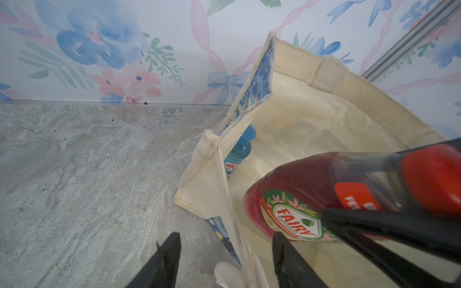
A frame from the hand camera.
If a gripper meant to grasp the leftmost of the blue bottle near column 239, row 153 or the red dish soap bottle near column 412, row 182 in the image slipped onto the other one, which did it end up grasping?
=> The red dish soap bottle
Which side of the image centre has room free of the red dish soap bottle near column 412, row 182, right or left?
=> Left
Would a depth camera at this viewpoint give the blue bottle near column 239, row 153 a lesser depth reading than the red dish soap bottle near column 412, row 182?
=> No
